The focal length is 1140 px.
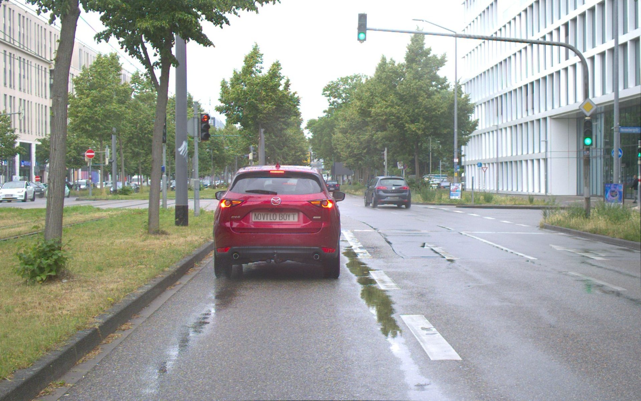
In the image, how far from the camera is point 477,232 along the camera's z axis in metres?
30.9

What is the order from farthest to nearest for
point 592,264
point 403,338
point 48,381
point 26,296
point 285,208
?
point 592,264
point 285,208
point 26,296
point 403,338
point 48,381

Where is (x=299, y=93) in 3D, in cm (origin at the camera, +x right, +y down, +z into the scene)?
(-127, -709, 7901)

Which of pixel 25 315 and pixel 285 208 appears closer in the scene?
pixel 25 315

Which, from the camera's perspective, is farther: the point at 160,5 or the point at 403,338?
the point at 160,5

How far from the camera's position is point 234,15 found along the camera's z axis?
2279 cm

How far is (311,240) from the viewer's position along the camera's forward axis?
15.8 m

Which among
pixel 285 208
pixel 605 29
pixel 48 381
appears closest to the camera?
pixel 48 381

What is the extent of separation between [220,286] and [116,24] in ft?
29.9

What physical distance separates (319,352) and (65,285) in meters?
5.38

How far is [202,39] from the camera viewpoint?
2624 centimetres

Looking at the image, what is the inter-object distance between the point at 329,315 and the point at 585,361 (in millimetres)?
3556

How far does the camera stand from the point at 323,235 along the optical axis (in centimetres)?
1585

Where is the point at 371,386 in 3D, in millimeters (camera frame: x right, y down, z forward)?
(384, 1362, 8246)

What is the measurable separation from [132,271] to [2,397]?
8.77m

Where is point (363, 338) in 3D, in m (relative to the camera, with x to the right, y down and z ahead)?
(0.42, 1.29, 10.54)

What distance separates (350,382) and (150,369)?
175 cm

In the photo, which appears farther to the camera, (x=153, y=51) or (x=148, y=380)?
(x=153, y=51)

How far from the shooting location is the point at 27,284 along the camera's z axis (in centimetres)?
1436

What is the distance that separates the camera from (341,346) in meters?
10.1

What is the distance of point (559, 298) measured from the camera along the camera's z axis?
1434cm

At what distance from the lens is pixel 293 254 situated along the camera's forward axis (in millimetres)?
15758

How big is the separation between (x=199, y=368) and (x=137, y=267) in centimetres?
768
